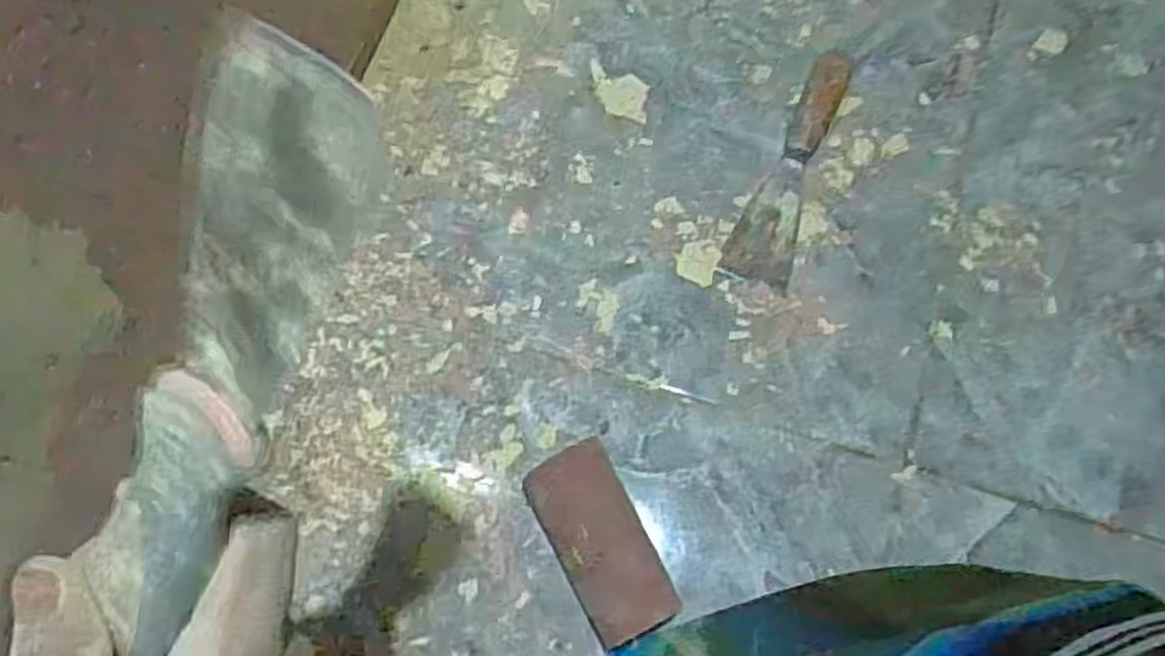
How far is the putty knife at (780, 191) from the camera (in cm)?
54.5
